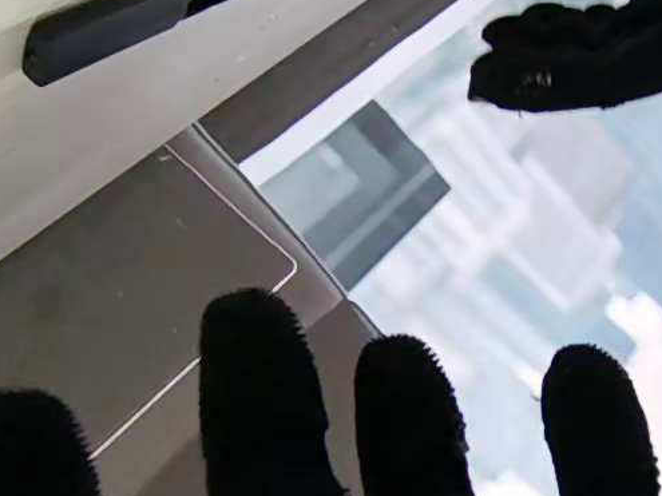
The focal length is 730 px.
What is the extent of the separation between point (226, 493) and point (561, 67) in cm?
25.9

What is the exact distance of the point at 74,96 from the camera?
48.6 centimetres

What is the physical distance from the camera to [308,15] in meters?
0.704

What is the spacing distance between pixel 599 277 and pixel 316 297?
335 mm

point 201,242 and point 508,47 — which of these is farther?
point 201,242

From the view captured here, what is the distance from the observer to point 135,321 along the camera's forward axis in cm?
63.8

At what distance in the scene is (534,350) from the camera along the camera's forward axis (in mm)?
741

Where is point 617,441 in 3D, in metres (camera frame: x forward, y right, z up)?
(0.108, 0.045, -0.031)

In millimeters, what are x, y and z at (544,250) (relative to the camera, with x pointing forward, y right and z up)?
(795, 239, -1)

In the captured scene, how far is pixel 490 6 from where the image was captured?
2.934 ft

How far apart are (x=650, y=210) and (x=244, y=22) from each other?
1.777 ft

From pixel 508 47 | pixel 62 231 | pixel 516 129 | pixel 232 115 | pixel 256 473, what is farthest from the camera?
pixel 516 129

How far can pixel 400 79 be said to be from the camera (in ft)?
2.673

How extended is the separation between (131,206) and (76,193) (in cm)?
6.2

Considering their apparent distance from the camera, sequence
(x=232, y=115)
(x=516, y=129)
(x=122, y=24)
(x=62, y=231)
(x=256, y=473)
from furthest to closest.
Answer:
(x=516, y=129) → (x=232, y=115) → (x=62, y=231) → (x=122, y=24) → (x=256, y=473)

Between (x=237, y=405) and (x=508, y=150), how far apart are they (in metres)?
0.768

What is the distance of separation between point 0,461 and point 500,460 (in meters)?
0.638

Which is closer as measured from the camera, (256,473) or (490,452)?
(256,473)

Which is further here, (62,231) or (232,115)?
(232,115)

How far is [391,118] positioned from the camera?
79.5cm

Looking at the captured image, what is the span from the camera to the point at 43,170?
0.538m

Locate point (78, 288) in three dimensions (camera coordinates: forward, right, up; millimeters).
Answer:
(635, -188, -34)

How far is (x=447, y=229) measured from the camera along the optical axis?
0.767 m
